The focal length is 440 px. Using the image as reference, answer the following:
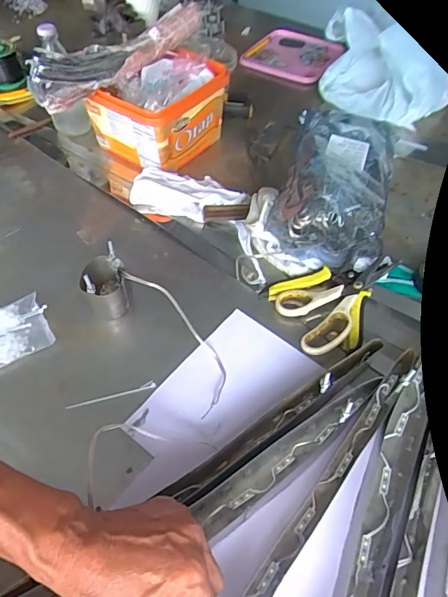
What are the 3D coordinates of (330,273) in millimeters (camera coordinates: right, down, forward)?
(141, -33, 576)

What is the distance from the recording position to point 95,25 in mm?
1032

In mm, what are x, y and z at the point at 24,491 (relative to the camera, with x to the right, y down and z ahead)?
(-132, 128, 289)

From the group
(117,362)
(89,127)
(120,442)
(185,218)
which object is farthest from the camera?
(89,127)

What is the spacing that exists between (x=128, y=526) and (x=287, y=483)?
0.186m

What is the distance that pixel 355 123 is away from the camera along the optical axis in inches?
28.75

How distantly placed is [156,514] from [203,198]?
0.458m

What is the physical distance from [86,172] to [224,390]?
1.579 ft

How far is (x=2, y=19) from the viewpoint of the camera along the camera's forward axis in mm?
1228

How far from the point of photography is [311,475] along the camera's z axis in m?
0.432

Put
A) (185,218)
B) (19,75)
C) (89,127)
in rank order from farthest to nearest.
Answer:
1. (19,75)
2. (89,127)
3. (185,218)

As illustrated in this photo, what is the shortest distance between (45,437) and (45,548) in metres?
0.221

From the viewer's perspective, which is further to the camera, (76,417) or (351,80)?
(351,80)

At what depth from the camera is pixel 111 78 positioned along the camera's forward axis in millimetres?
673

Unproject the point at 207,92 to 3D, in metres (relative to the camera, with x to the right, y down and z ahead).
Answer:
(-0.026, -0.316, 0.670)

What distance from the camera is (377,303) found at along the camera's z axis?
565mm

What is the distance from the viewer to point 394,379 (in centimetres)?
49.1

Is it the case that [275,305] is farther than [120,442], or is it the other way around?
[275,305]

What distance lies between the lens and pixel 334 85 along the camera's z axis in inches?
31.47

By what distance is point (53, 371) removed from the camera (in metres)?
0.507

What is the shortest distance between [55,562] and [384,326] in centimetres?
43.2

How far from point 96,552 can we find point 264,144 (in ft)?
2.185

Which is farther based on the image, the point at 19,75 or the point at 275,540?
the point at 19,75
